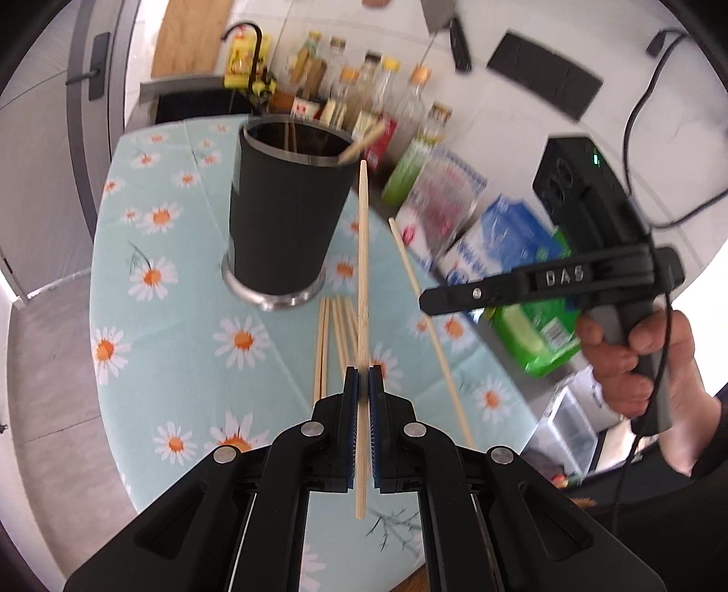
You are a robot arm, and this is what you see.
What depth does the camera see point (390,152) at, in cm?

~47.0 cm

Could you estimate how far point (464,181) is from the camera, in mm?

~330 mm

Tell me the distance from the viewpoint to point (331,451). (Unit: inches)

~2.9 in

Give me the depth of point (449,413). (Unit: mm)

~284 mm

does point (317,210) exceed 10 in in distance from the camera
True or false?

false

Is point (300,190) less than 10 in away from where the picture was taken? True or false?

true

